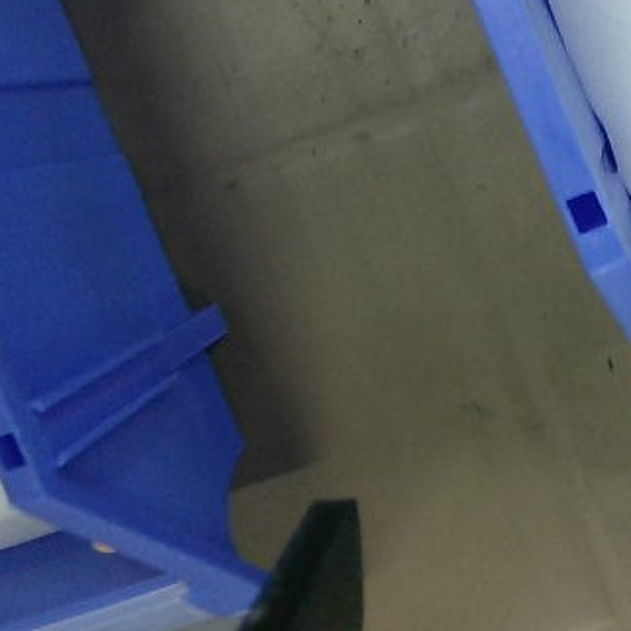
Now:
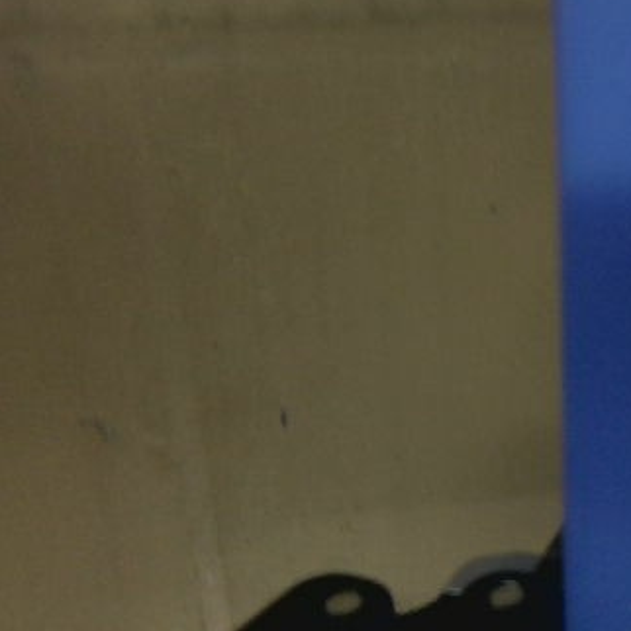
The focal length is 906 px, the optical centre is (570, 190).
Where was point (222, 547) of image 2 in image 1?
[624, 582]
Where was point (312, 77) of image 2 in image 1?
hidden
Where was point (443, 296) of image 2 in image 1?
out of view
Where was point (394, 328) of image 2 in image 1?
out of view
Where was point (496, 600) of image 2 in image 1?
on the gripper
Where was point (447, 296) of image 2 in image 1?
out of view
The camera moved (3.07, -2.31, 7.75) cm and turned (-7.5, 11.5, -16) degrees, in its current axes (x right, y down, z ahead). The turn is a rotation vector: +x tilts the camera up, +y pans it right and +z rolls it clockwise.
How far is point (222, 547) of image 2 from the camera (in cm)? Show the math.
In image 1: (624, 582)
Lens distortion: small
With the camera's turn undone = (624, 582) rotated by (7.5, -11.5, 16) degrees = (353, 430)
Parallax in x = 353 − 222 = 131 px
Pixels from centre = 353 − 570 = -217 px
Depth = (focal length × move right − pixels from centre × move ahead) / parallax = (906 × 3.07 − (-217) × 7.75) / 131 = (2781.42 − (-1681.75)) / 131 = 4463.17 / 131 = 34.1 cm
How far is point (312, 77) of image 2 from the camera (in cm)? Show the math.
In image 1: hidden, so can't triangulate
Depth by eye ≈ 28.7 cm
